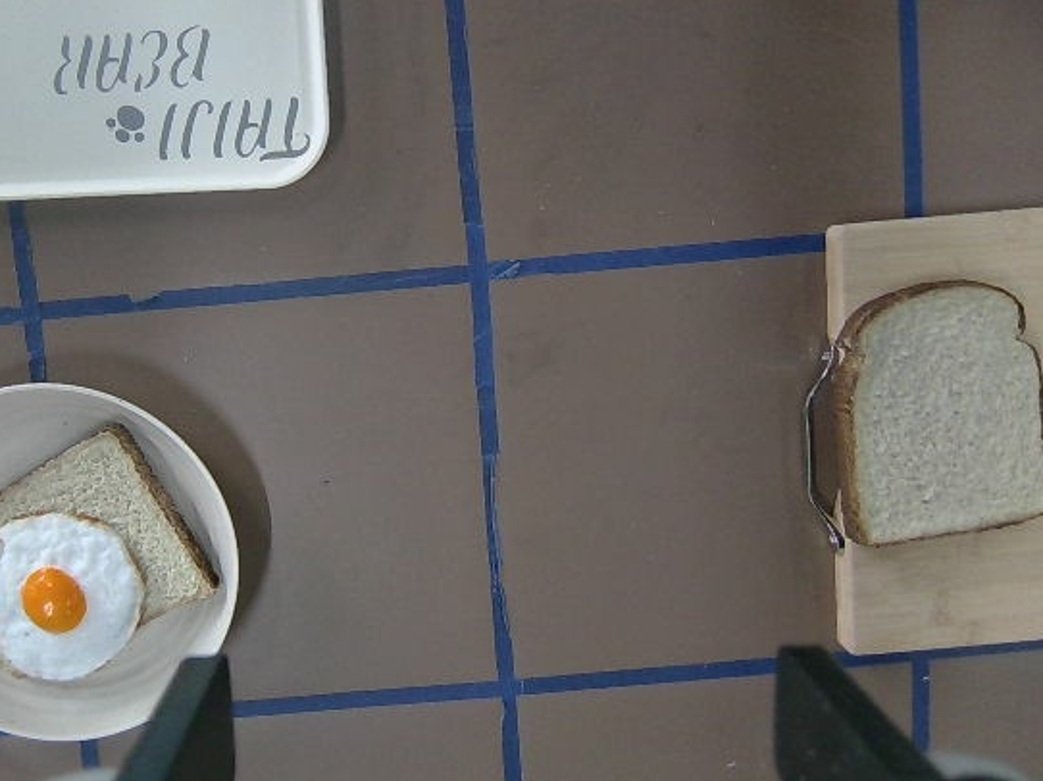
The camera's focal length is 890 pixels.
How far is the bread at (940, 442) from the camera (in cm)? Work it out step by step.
True span ≈ 13.2 cm
Edge pixels: (930, 284), (947, 532)
Span in the image = √((947 − 930)² + (532 − 284)²) = 249 px
Depth = focal length × true span / span in the image = 890 × 13.2 / 249 = 47.2 cm
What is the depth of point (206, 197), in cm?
47.9
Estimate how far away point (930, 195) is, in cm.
47.9
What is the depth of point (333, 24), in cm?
46.7
